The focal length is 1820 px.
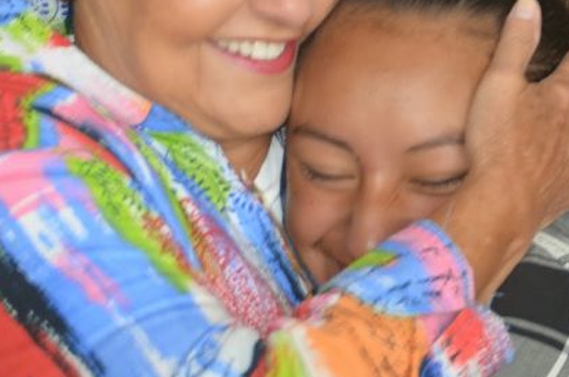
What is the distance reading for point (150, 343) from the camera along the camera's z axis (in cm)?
126

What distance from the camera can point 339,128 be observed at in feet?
5.19

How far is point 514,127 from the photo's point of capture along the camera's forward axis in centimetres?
148

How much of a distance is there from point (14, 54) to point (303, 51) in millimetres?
309

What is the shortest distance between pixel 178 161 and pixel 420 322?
0.26 meters

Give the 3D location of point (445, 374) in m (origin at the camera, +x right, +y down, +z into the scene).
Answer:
(0.12, 0.14, 1.33)

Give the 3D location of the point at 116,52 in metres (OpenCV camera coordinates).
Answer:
(-0.14, -0.11, 1.53)

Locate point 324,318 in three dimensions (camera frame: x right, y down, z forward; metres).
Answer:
(0.03, 0.09, 1.30)

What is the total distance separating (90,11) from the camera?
1547 millimetres

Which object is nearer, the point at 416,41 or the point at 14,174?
the point at 14,174

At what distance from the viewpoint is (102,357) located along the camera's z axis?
127cm

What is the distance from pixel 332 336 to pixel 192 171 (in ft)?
0.81

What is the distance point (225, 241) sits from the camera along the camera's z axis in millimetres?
1444

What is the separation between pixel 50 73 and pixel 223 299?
0.23 m

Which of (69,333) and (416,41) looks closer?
(69,333)

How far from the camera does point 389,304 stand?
4.31ft

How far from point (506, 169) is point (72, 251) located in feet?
1.19

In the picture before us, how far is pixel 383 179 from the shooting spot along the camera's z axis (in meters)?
1.57

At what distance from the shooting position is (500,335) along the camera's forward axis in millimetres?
1356

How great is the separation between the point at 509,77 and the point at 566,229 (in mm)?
135

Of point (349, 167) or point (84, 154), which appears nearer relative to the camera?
point (84, 154)
